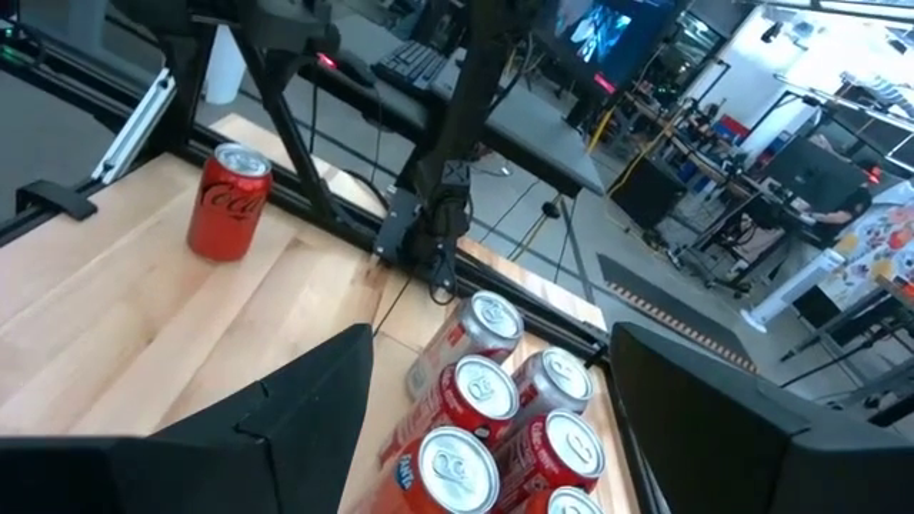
Input: If the image is given a quarter turn clockwise, would the Coke Zero can at (480, 330) end up above or below the red can at (236, 179)?
Output: below
Input: To crop away whatever lies beyond the Coke Zero can at (480, 330), on the side opposite the red can at (236, 179), which edge of the image would you trim, right or left?
Output: right
